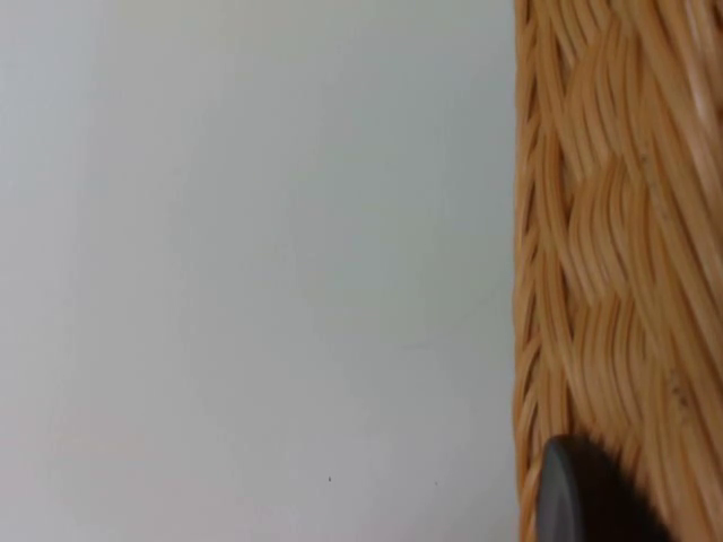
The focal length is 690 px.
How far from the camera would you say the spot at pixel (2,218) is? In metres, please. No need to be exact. approximately 0.19 m
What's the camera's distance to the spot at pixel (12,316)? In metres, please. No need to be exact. approximately 0.19 m
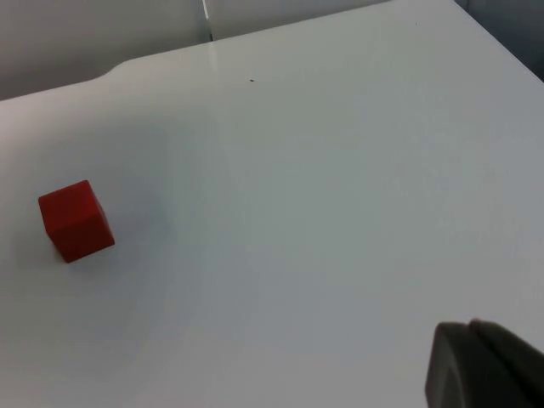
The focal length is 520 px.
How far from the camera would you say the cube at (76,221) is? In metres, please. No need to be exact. approximately 0.48 m
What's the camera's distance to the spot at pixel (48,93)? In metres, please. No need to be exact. approximately 0.70 m
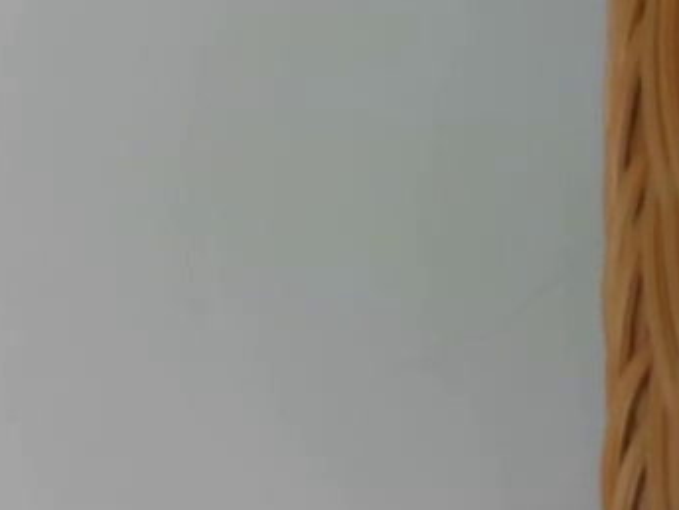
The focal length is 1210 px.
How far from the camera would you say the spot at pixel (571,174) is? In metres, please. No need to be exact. approximately 0.24 m
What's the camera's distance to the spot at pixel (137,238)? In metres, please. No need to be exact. approximately 0.21 m
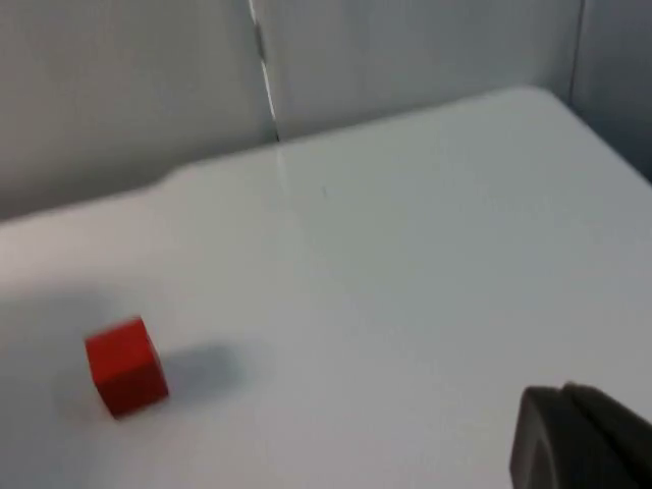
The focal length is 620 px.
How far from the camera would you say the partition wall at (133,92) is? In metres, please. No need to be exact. approximately 0.74 m
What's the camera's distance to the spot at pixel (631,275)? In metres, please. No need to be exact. approximately 0.58 m
